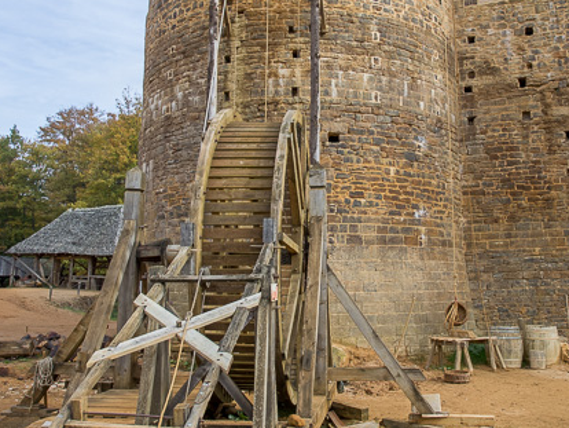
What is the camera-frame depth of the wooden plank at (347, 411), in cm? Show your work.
Edge pixels: (330, 409), (369, 416)
Real size across the line of sight: about 42.5 cm
Size in pixels = sqrt((369 - 330)^2 + (416 - 409)^2) = 40 px
Focal length: about 630 px
Depth = focal length * real size / size in pixels = 630 * 42.5 / 40 = 669.4 cm
